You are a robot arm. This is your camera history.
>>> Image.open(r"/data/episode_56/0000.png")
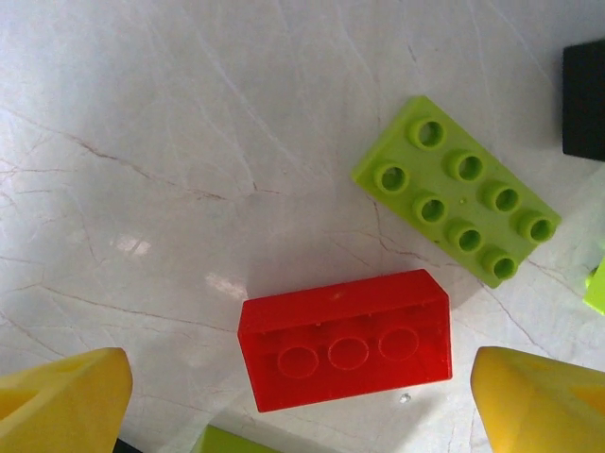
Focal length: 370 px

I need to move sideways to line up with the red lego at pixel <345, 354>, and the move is 0.015 metres to the right.
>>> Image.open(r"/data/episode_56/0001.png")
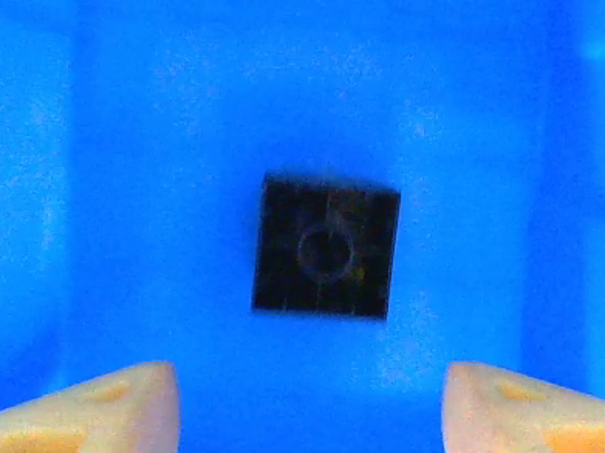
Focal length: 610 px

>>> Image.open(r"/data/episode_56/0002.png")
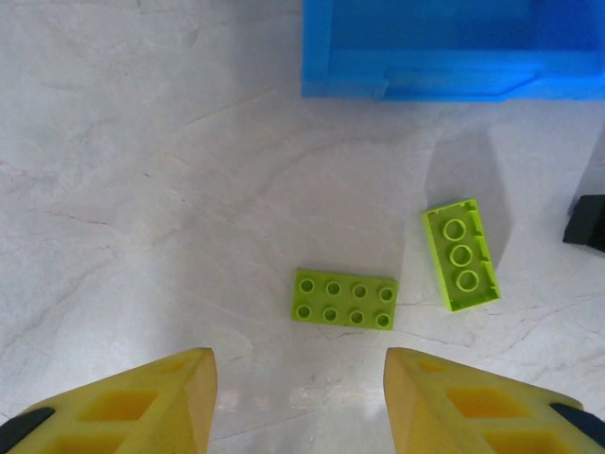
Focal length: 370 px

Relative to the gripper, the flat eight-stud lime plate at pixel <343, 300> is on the right.
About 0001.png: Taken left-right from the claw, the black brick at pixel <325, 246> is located 0.004 metres to the right.
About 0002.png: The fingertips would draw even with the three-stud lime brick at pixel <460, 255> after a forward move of 0.125 metres.
